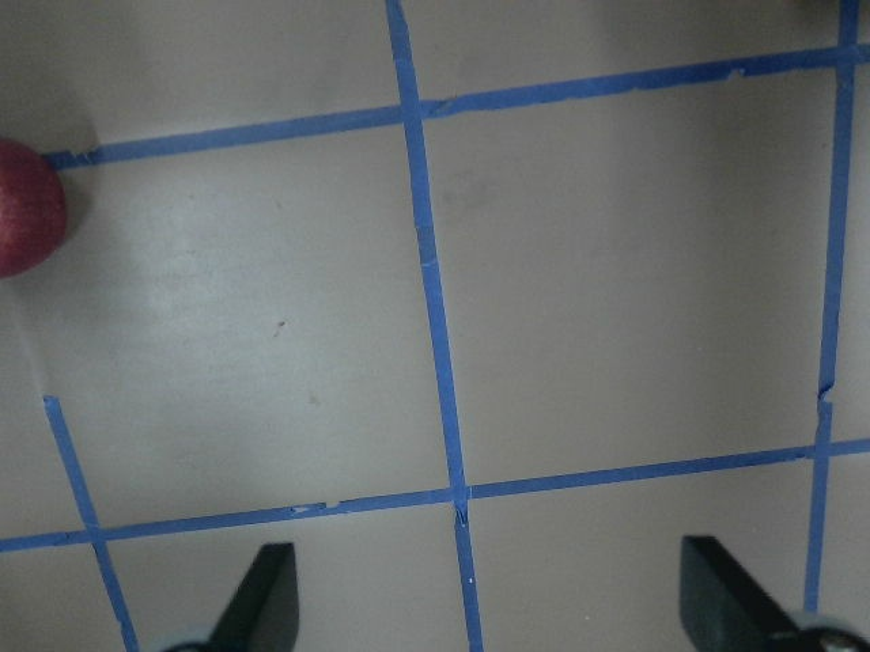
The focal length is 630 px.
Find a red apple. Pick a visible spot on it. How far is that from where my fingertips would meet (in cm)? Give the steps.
Where the fingertips would meet: at (484, 553), depth ~ 16.0 cm
Red apple: at (31, 190), depth ~ 31.9 cm
Ahead = object depth - fingertip depth = 31.9 - 16.0 = 15.9 cm
Right of the fingertips ~ -21.8 cm
Down from the fingertips ~ -12.6 cm
Distance = sqrt(ahead**2 + right**2 + down**2) = sqrt(15.9**2 + (-21.8)**2 + (-12.6)**2) = 29.8 cm
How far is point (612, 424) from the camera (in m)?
0.40
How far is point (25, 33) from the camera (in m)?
0.33
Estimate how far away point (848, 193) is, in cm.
36.0
